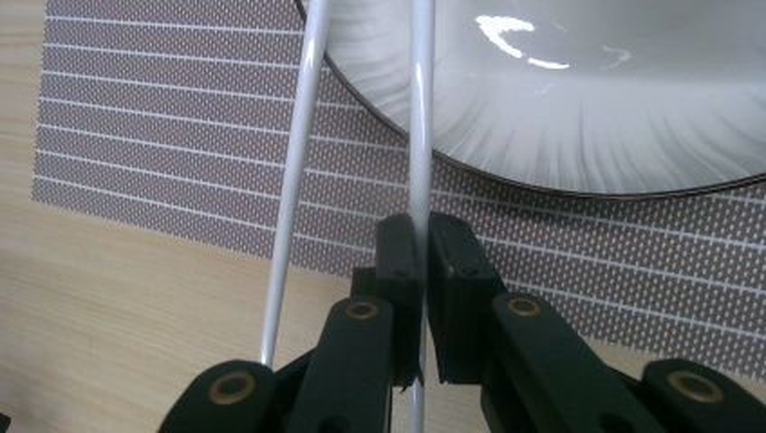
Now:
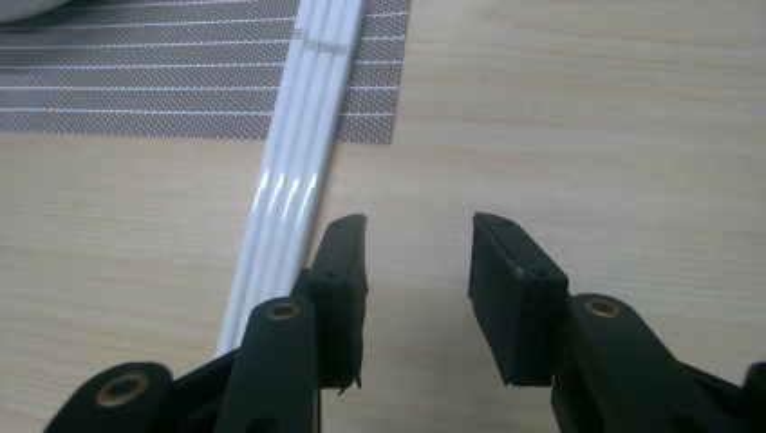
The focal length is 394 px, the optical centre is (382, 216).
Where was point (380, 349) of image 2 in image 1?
out of view
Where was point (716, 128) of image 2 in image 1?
out of view
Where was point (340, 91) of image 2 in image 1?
out of view
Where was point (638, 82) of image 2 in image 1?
out of view
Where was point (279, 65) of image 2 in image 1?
out of view
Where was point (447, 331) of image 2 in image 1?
out of view
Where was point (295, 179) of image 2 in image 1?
out of view
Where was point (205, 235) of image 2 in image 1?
out of view
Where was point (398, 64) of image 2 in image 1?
out of view
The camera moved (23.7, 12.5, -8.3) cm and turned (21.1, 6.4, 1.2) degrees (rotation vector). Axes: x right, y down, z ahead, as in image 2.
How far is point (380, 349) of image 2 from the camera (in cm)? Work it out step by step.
In image 1: out of view, so can't triangulate
Estimated depth ≈ 13.3 cm
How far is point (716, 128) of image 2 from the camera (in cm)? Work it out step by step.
In image 1: out of view, so can't triangulate
Estimated depth ≈ 13.4 cm
